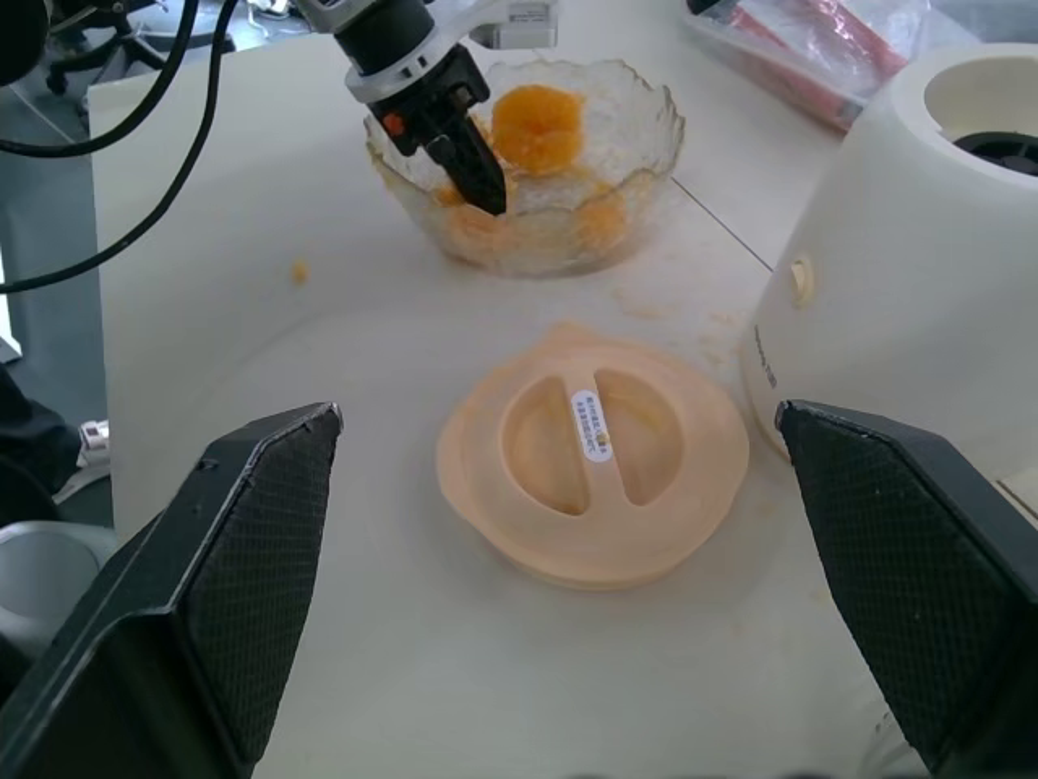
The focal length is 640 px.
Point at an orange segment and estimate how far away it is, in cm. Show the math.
Location: (539, 137)
Opposite edges: (538, 85), (538, 174)
Apparent size = 174 - 85 = 89 px
Physical size: about 5.6 cm
Depth = focal length * physical size / apparent size = 640 * 5.6 / 89 = 40.3 cm
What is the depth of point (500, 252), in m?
0.36
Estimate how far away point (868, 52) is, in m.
0.45
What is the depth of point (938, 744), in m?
0.07
